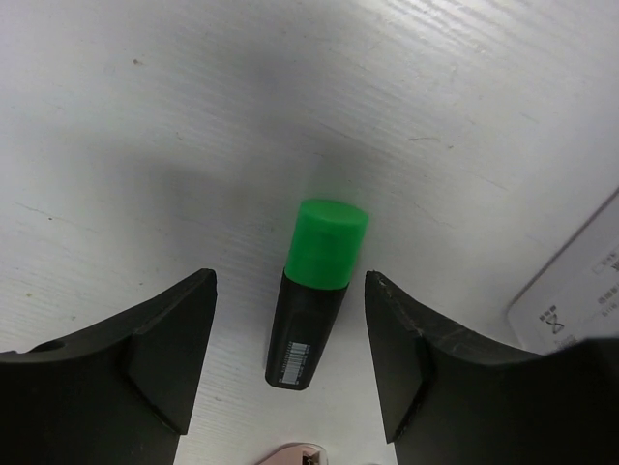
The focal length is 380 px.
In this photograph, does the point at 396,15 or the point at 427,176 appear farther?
the point at 427,176

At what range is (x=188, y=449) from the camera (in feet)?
0.808

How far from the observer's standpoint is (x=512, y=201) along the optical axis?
0.481 feet

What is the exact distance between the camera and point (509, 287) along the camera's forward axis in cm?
16.8

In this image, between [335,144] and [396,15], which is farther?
[335,144]

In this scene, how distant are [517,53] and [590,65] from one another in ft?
0.079

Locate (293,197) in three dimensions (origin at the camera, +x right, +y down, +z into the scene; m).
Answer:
(-0.003, -0.015, 0.149)

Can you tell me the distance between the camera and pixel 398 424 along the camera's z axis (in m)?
0.093

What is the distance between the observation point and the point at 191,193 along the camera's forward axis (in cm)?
14.9

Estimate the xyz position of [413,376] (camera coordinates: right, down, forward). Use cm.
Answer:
(2.4, 3.0, 8.1)

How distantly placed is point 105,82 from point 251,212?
0.224 ft

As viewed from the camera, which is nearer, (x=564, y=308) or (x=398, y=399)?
(x=398, y=399)

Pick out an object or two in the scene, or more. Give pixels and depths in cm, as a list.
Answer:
- green-capped marker (309, 300): 15.6 cm

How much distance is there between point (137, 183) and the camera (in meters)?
0.148

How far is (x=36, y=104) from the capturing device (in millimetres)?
133

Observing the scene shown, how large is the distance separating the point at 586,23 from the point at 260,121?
106 mm

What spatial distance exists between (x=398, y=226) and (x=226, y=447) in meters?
0.188

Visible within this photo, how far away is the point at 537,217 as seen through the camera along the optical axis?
150 mm
